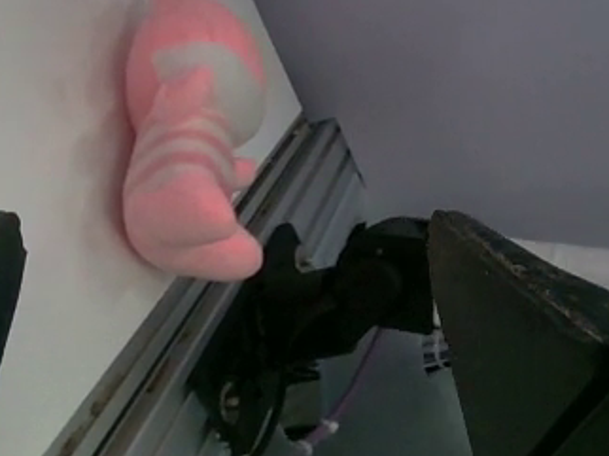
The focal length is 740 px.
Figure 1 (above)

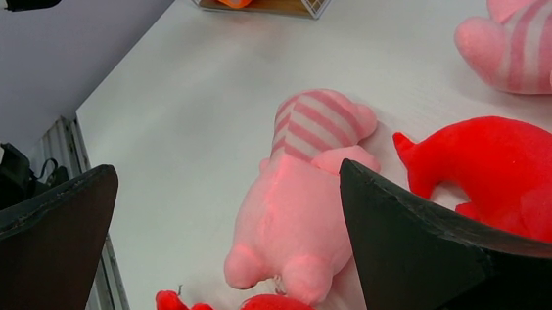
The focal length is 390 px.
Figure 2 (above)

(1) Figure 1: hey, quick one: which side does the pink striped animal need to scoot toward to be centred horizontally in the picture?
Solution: Right
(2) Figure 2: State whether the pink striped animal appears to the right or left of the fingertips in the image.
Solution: Right
